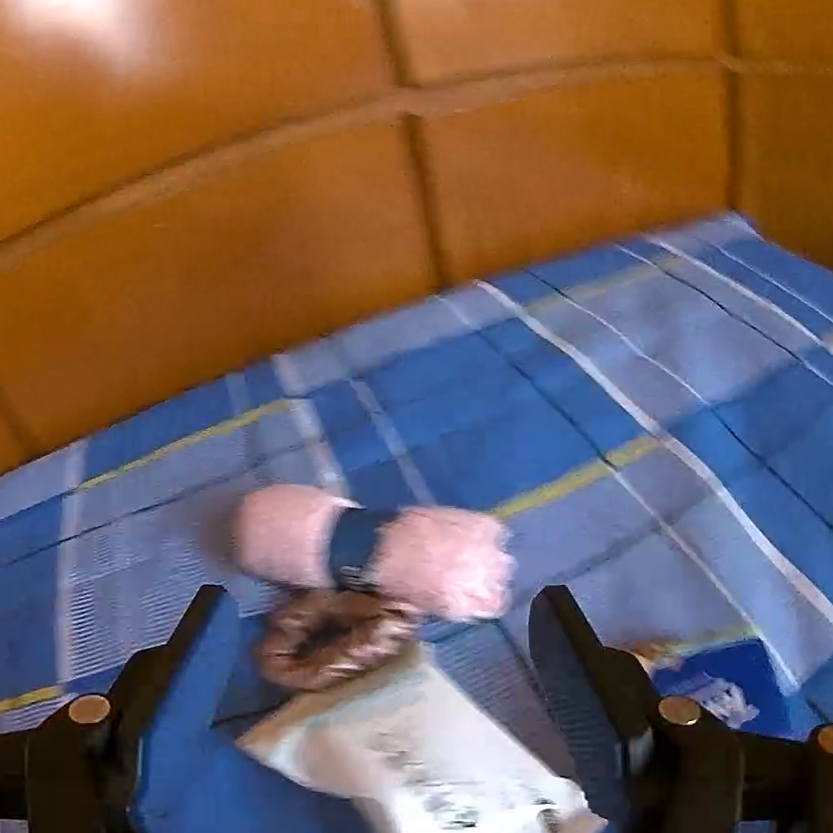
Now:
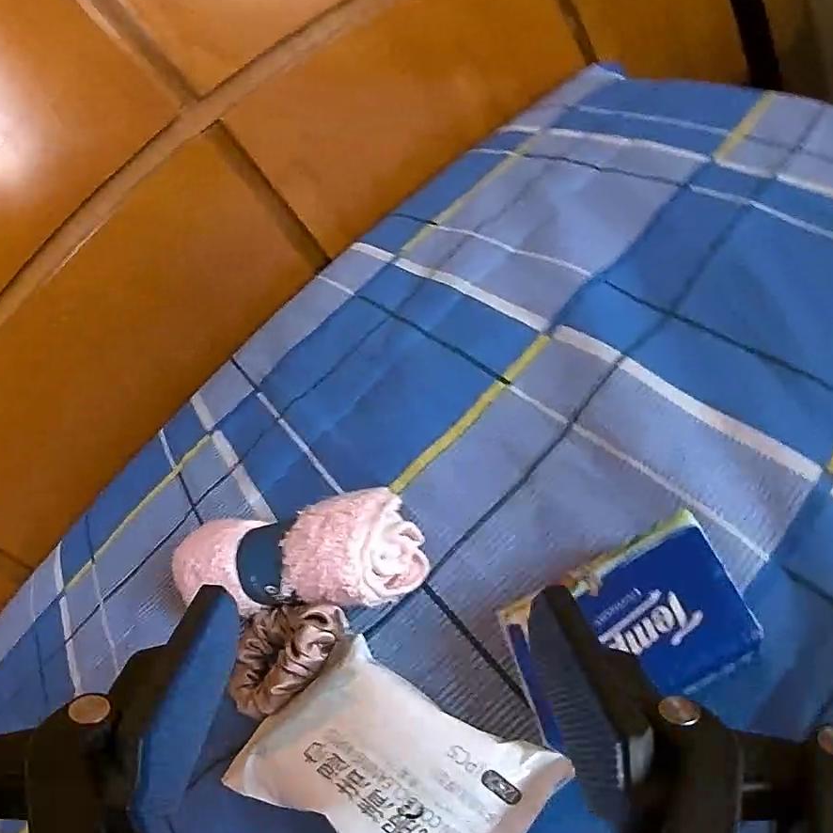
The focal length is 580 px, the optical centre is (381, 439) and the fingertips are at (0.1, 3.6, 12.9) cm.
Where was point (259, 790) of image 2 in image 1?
[283, 763]
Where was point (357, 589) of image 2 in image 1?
[447, 599]
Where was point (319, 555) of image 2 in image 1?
[422, 555]
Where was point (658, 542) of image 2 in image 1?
[731, 644]
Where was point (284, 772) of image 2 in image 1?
[324, 752]
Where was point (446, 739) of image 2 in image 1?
[507, 761]
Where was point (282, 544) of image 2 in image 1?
[379, 532]
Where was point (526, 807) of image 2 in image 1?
out of view
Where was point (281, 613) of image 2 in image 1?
[352, 597]
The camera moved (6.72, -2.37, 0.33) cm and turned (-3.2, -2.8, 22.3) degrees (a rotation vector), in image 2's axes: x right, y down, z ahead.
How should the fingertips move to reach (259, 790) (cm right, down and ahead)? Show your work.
Same point in image 1: (283, 763)
Lens distortion: too large to triangulate
Depth: about 18.8 cm
Right of the camera: about -4.7 cm
Down from the camera: about 13.3 cm
From the fingertips = (right, down, depth) - fingertips = (-4.7, 13.3, 18.8) - (0.1, 3.6, 12.9) = (-4.8, 9.7, 5.9) cm
If I closed now, would that point be between the fingertips? no
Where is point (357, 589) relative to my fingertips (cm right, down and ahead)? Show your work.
Same point in image 1: (447, 599)
Lens distortion: small
With the camera's turn undone = (447, 599) rotated by (3.2, 2.8, -22.3) degrees = (524, 525)
Shift in x = 524 - 357 = 167 px
Pixels from centre = 524 - 381 = 143 px
Depth = (focal length * move right - pixels from centre * move ahead) / shift = (580 * 6.72 - 143 * 0.33) / 167 = (3897.6 - 47.19) / 167 = 3850.41 / 167 = 23.1 cm
Right of the camera = (x - centre x) * depth / focal length = (357 - 381) * 23.1 / 580 = -1.0 cm
Down from the camera = (y - centre y) * depth / focal length = (589 - 439) * 23.1 / 580 = 6.0 cm
From the fingertips = (right, down, depth) - fingertips = (-1.0, 6.0, 23.1) - (0.1, 3.6, 12.9) = (-1.1, 2.4, 10.2) cm
If I closed now, would that point be between the fingertips? no
